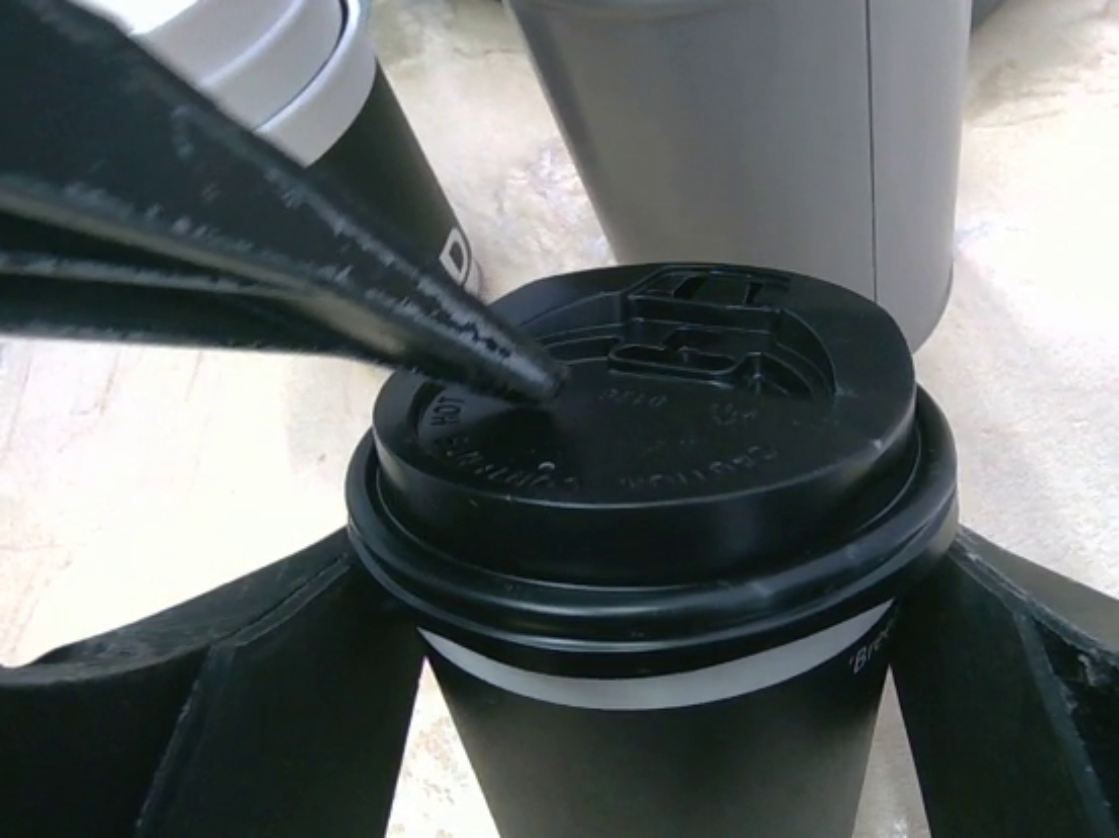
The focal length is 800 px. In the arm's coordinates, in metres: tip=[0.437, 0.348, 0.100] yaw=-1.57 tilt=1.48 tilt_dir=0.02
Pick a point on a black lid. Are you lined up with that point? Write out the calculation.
Black lid: pixel (666, 417)
Where the gripper would land, going straight down: (656, 504)
Error right in the image ≈ 0.013 m
Error up in the image ≈ -0.013 m (measured parallel to the ground, though from here the point appears above the landing spot)
Image right, in the arm's axes = (cos(yaw), sin(yaw)) = (cos(-1.57), sin(-1.57)) = (0.001, -1.000)
Image up, in the arm's axes = (-sin(yaw), cos(yaw)) = (1.000, 0.001)
Move = error right × image right + error up × image up = 0.013 × (0.001, -1.000) + (-0.013) × (1.000, 0.001) = (-0.013, -0.013) m
Goal = tip + move = (0.437, 0.348) + (-0.013, -0.013) = (0.424, 0.335) m
Length of the move = √((-0.013)² + (-0.013)²) = 0.018 m
Lined up (within 0.02 m)? 0.018 < 0.02, so yes
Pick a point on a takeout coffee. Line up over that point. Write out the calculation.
Takeout coffee: pixel (648, 721)
Where the gripper would land, going straight down: (656, 504)
Error right in the image ≈ 0.009 m
Error up in the image ≈ -0.048 m
Image right, in the arm's axes = (cos(yaw), sin(yaw)) = (cos(-1.57), sin(-1.57)) = (0.001, -1.000)
Image up, in the arm's axes = (-sin(yaw), cos(yaw)) = (1.000, 0.001)
Move = error right × image right + error up × image up = 0.009 × (0.001, -1.000) + (-0.048) × (1.000, 0.001) = (-0.048, -0.009) m
Goal = tip + move = (0.437, 0.348) + (-0.048, -0.009) = (0.389, 0.339) m
Length of the move = √((-0.048)² + (-0.009)²) = 0.049 m
Already lined up (within 0.02 m)? 0.049 ≥ 0.02, so no
